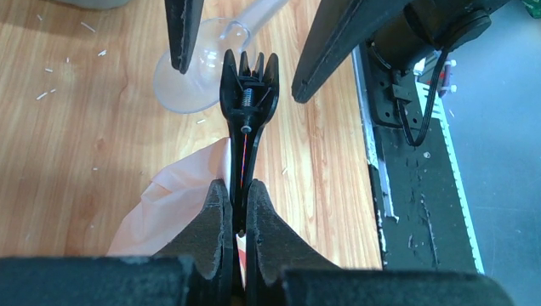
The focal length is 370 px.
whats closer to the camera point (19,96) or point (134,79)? Checking point (19,96) against point (134,79), the one with less depth is point (19,96).
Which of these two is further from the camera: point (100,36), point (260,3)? Between point (100,36) and point (260,3), the one lying at greater depth is point (260,3).
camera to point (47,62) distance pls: The distance from the camera to point (47,62) comes out to 279 millimetres.
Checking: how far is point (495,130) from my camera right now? From where the picture was taken, point (495,130) is about 508 millimetres away.
